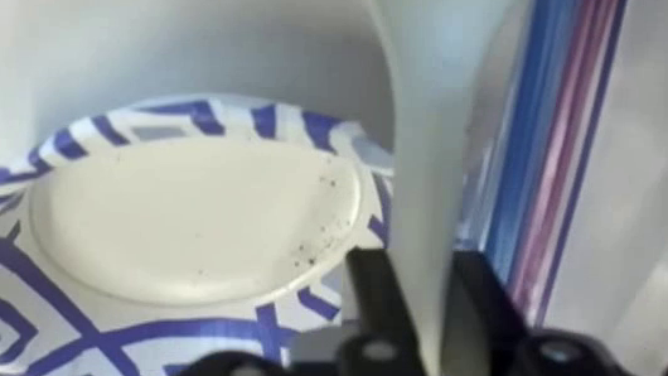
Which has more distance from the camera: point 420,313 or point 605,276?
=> Point 605,276
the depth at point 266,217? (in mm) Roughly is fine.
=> 284 millimeters
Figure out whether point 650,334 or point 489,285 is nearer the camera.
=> Point 489,285
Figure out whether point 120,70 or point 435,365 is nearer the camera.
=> Point 435,365
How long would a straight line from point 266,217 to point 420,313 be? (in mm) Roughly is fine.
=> 124 millimeters
